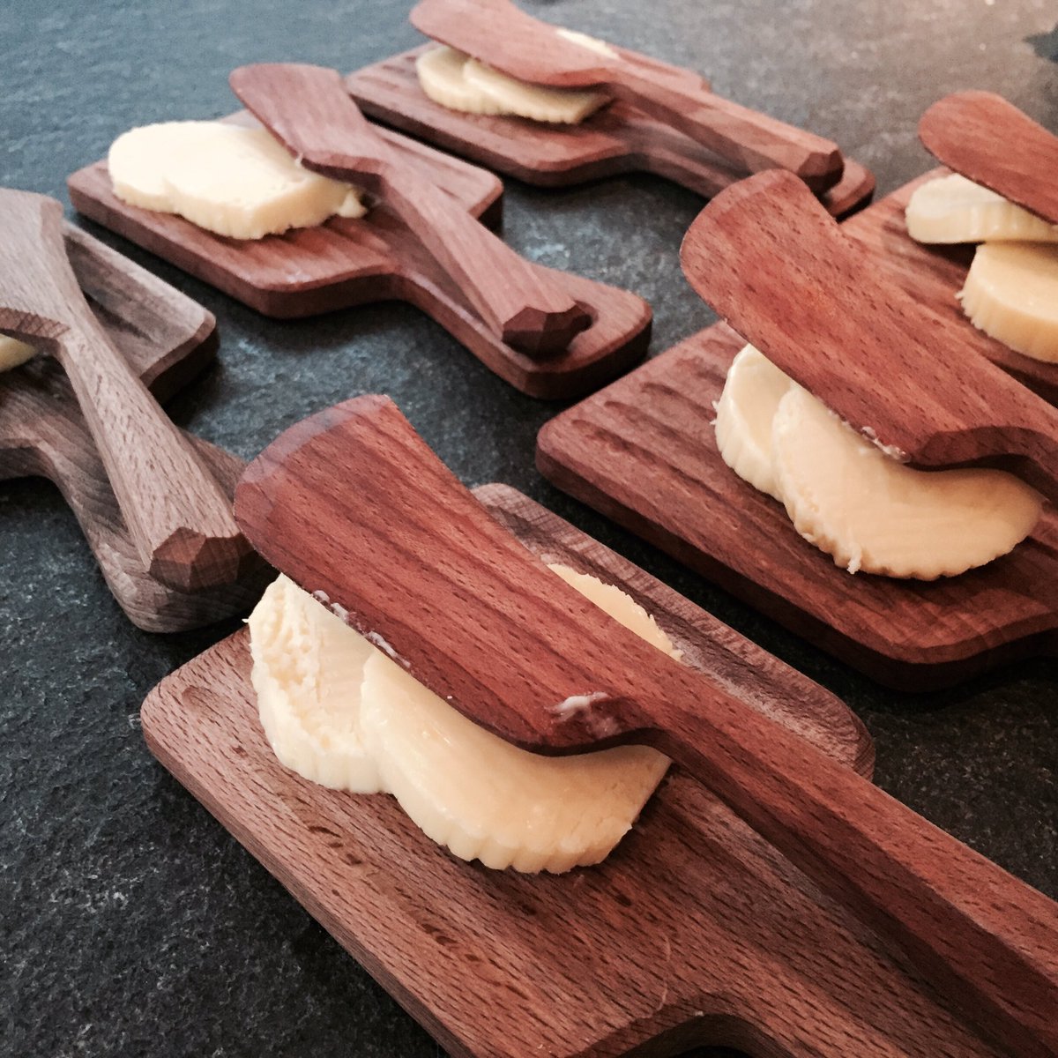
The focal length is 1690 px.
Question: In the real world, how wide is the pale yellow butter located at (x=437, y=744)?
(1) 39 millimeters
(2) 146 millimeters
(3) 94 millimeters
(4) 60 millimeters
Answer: (1)

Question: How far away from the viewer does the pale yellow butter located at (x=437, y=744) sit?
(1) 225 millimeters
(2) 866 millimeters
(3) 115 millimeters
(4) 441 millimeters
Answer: (1)

